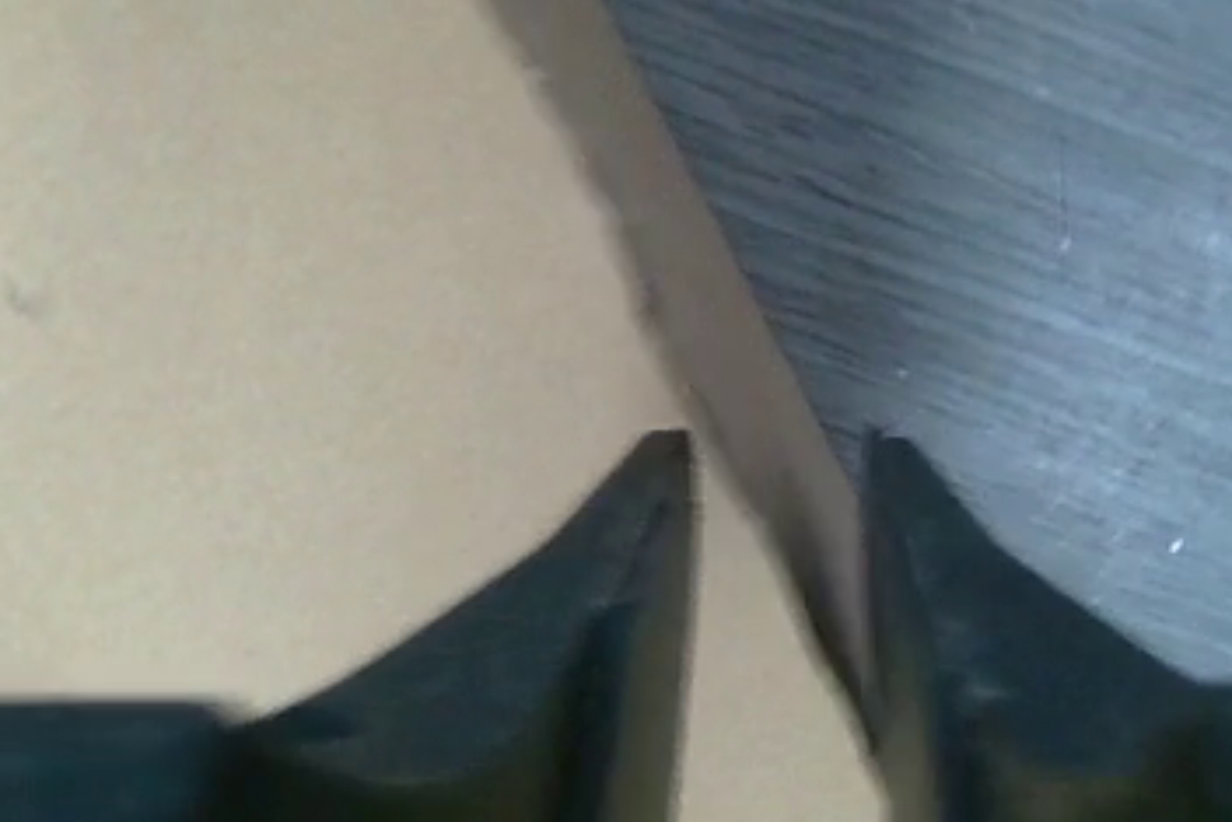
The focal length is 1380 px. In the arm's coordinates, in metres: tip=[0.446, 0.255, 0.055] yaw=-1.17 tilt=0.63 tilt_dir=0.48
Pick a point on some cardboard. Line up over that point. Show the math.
Cardboard: pixel (201, 246)
Where the gripper would land: (787, 356)
Gap right in the picture ≈ -0.080 m
Gap up in the picture ≈ 0.014 m
Picture right, in the arm's axes = (cos(yaw), sin(yaw)) = (cos(-1.17), sin(-1.17)) = (0.390, -0.921)
Picture up, in the arm's axes = (-sin(yaw), cos(yaw)) = (0.921, 0.390)
Move = gap right × picture right + gap up × picture up = -0.080 × (0.390, -0.921) + 0.014 × (0.921, 0.390) = (-0.018, 0.079) m
New position = tip + move = (0.446, 0.255) + (-0.018, 0.079) = (0.428, 0.334) m
Length of the move = √((-0.018)² + 0.079²) = 0.081 m
Lined up to begin with (within 0.02 m)? 0.081 ≥ 0.02, so no
